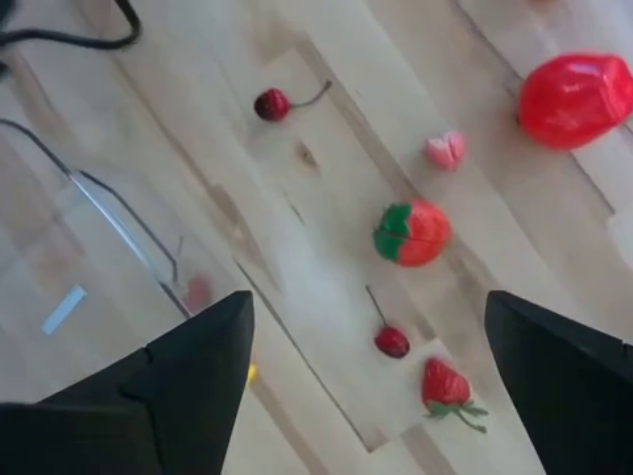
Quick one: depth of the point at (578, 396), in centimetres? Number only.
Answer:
7.1
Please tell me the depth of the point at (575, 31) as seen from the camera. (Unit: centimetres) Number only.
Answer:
27.5
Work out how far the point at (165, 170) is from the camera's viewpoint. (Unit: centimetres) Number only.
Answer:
31.3
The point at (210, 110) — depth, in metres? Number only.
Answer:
0.308
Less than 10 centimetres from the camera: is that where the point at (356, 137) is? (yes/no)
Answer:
no
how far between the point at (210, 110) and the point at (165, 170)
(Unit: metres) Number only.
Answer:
0.054
